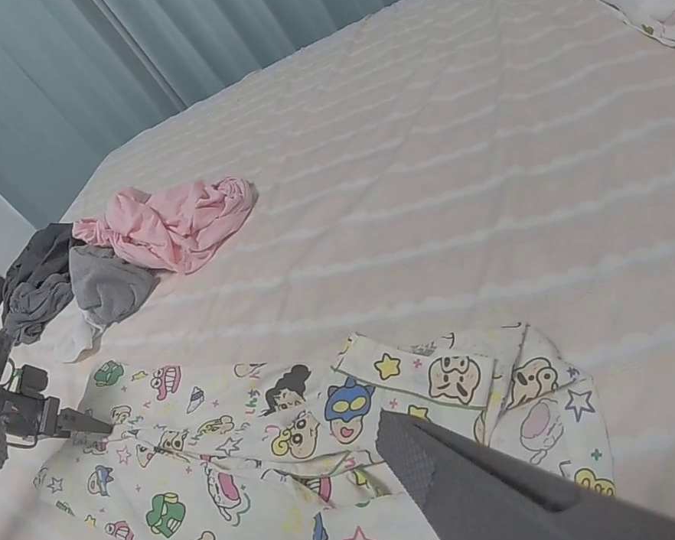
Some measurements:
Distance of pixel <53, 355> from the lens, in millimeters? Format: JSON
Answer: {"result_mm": 626}
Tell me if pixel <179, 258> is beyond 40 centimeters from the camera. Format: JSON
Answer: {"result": true}
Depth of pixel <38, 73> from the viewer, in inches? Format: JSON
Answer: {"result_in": 55.0}
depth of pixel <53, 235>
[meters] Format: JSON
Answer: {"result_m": 0.869}
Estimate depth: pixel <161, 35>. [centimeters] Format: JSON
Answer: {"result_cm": 136.6}
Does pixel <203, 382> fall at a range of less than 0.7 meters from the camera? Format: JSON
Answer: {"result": true}
